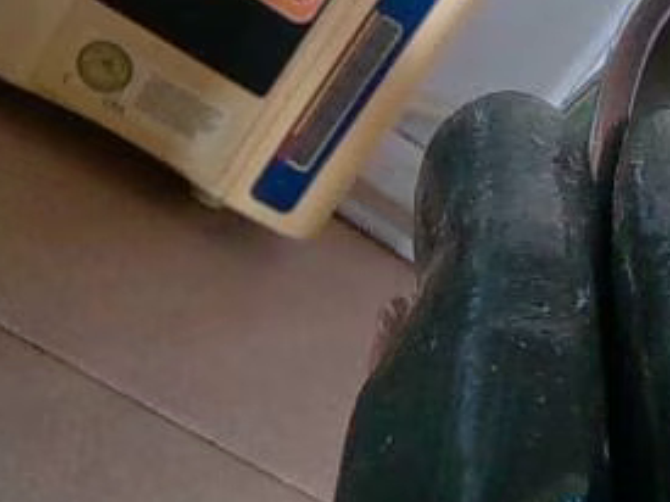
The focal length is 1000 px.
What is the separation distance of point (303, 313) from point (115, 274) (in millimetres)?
80

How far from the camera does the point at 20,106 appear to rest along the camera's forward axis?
0.402m

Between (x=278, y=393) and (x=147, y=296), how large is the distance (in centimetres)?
5.5

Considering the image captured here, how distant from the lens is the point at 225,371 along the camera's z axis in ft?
1.126

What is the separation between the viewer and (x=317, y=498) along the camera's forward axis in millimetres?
319

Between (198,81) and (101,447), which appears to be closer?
(101,447)

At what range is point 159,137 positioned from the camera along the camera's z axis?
1.222 ft

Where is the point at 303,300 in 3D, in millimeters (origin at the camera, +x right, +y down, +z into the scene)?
(-11, 20, 410)

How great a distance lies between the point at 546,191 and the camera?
0.270 feet

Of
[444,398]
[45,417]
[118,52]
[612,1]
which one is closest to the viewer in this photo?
[444,398]

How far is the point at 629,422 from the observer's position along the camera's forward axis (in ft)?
0.215

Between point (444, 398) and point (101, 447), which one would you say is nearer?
point (444, 398)

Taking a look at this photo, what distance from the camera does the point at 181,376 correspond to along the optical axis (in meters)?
0.328

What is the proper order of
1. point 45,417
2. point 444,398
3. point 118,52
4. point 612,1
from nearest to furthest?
point 444,398, point 45,417, point 118,52, point 612,1

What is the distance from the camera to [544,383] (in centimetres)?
6.2

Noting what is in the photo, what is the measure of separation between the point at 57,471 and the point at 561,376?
226 millimetres

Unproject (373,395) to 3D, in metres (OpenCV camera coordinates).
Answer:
(0.003, 0.009, 0.067)

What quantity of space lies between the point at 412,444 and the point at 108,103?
1.063 feet

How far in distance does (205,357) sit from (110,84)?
0.103 meters

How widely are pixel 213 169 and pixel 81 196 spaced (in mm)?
47

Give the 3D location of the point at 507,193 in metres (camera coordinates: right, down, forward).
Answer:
(0.014, -0.005, 0.082)

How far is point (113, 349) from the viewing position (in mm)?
320
